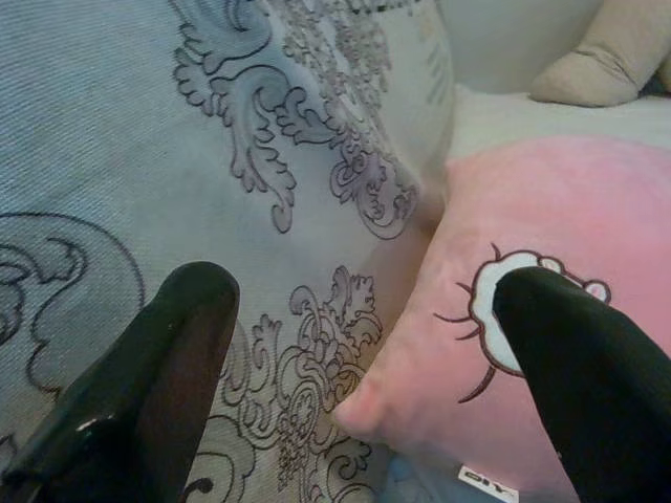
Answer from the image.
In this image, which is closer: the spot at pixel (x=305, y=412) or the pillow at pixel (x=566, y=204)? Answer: spot at pixel (x=305, y=412)
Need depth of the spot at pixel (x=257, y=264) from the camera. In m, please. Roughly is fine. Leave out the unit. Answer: 0.21
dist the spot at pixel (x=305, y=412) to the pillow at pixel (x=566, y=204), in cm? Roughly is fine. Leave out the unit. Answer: 23
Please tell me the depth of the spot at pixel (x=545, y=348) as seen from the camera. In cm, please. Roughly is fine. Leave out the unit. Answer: 8
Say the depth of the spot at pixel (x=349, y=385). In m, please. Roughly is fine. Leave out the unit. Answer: 0.27
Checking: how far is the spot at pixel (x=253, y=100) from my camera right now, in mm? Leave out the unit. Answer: 218
